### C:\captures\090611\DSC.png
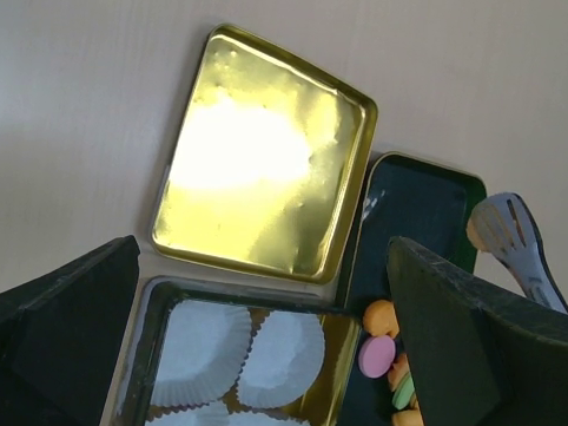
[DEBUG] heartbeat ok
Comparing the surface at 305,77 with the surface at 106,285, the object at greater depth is the surface at 305,77.
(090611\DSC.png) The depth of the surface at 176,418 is 34 centimeters.
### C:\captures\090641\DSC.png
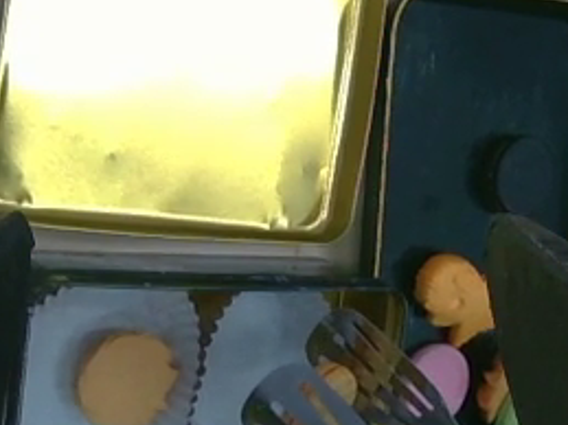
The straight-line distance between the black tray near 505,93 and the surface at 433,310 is 13 centimeters.
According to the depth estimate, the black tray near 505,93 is 47 centimeters from the camera.
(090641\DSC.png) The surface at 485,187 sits 47 centimeters from the camera.
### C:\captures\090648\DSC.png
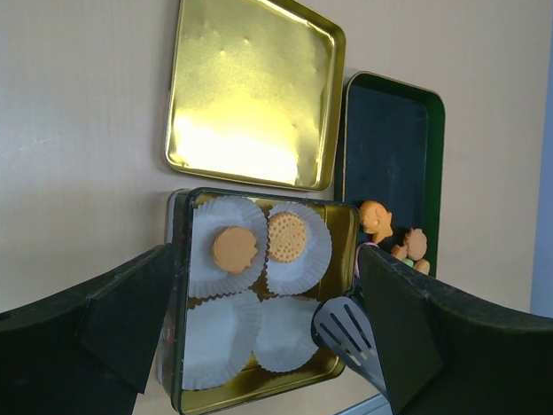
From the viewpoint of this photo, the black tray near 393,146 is 43 centimeters away.
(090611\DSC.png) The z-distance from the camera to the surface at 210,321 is 35 centimeters.
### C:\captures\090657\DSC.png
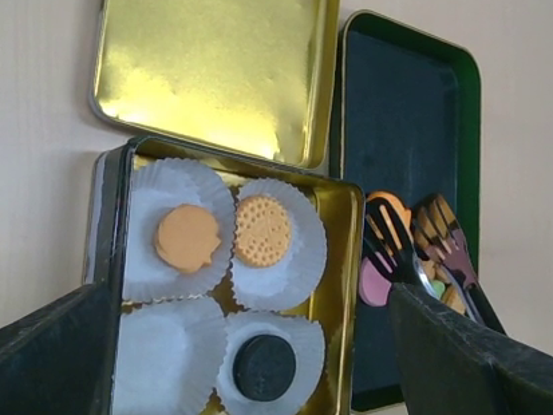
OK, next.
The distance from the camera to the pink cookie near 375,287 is 43 centimeters.
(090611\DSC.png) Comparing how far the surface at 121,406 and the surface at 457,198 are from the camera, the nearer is the surface at 121,406.
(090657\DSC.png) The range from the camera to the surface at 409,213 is 44 centimeters.
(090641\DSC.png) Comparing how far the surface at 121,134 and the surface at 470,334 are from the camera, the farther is the surface at 470,334.
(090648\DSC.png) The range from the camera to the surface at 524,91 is 62 centimeters.
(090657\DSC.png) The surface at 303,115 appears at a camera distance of 40 centimeters.
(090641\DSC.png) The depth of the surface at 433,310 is 44 centimeters.
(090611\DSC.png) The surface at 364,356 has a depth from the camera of 45 centimeters.
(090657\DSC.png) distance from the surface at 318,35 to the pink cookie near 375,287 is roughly 20 centimeters
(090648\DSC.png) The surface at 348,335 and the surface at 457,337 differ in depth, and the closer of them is the surface at 457,337.
